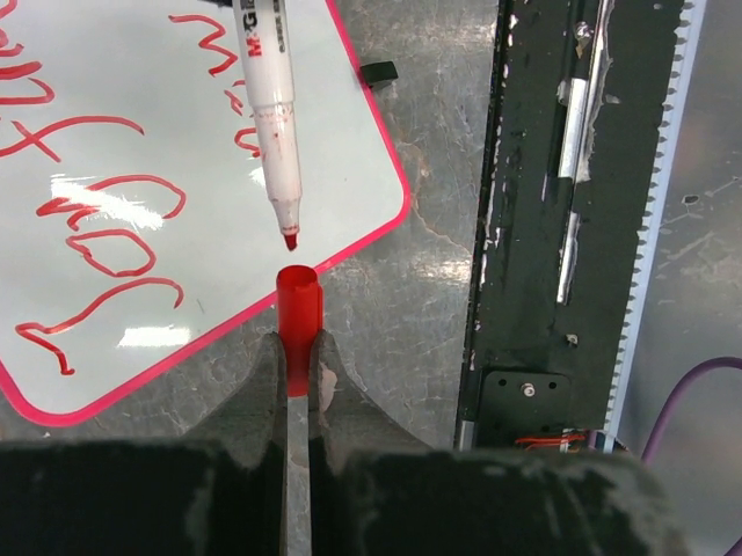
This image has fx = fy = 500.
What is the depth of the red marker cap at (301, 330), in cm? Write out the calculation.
Actual size ≈ 1.1 cm
Opposite edges: (278, 332), (320, 329)
Size in pixels = √((320 - 278)² + (332 - 329)²) = 42 px
Depth = focal length × actual size / size in pixels = 500 × 1.1 / 42 = 13.1 cm
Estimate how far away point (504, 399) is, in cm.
41.6
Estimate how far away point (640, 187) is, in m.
0.368
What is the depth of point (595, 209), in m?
0.375
